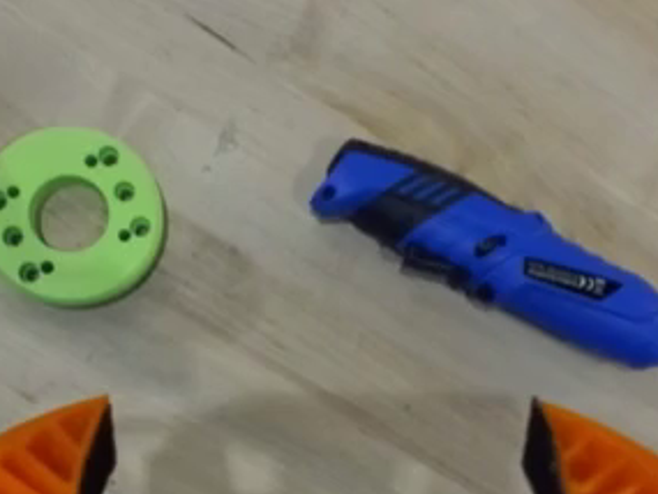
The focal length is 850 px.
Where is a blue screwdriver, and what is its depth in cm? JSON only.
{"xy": [511, 255], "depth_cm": 41.2}
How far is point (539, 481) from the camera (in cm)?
15.9
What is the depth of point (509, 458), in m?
0.452
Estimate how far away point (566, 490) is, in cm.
14.0
